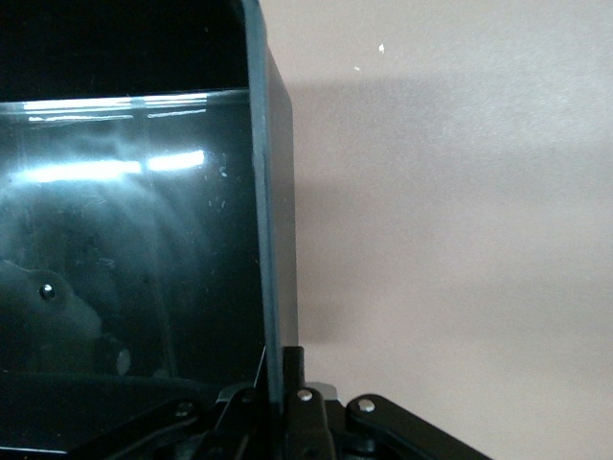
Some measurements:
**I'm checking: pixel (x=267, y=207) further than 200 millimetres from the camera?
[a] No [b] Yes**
a

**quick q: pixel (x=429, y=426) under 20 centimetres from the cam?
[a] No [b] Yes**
b

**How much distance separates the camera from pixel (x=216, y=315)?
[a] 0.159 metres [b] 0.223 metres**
b

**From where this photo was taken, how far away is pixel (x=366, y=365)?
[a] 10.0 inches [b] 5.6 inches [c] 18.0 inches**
a

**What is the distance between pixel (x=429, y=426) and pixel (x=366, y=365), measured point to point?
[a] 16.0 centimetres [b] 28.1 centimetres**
a

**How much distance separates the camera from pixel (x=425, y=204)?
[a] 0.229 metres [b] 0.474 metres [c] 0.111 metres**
a

